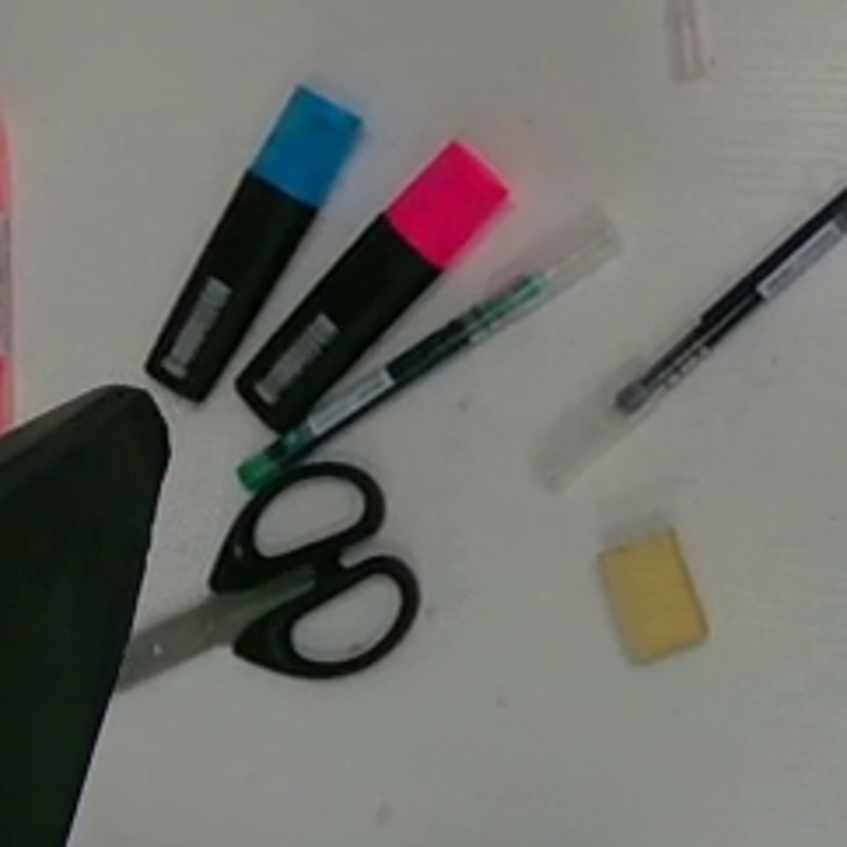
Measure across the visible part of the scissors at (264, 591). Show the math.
Physical size ≈ 5.4 cm
Edges: (258, 491), (269, 669)
Size in the image = √((269 − 258)² + (669 − 491)²) = 178 px
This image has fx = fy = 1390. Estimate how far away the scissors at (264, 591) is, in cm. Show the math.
Depth = focal length × physical size ÷ size in the image = 1390 × 5.4 ÷ 178 = 42.2 cm
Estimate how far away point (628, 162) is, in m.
0.432
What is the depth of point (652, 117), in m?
0.433
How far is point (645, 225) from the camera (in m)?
0.428
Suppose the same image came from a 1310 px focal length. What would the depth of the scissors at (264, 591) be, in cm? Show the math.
Depth = focal length × physical size ÷ size in the image = 1310 × 5.4 ÷ 178 = 39.7 cm
